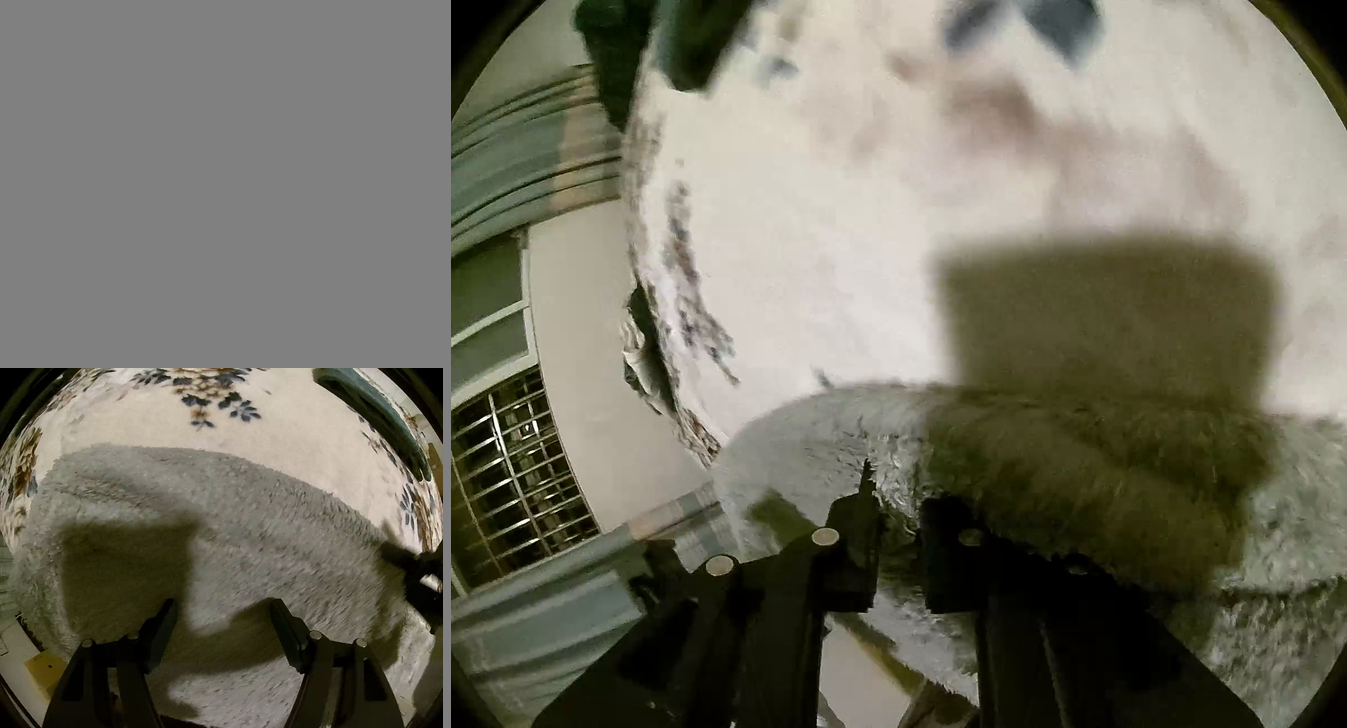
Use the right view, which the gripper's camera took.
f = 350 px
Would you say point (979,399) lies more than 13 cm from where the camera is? no
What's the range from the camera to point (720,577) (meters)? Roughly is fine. 0.07 m or so.
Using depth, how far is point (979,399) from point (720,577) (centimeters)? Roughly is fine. Best guess: 9 cm.
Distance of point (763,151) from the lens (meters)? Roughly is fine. Its depth is about 0.12 m.
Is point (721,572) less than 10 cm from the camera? yes
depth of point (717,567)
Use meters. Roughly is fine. It's roughly 0.07 m from the lens.
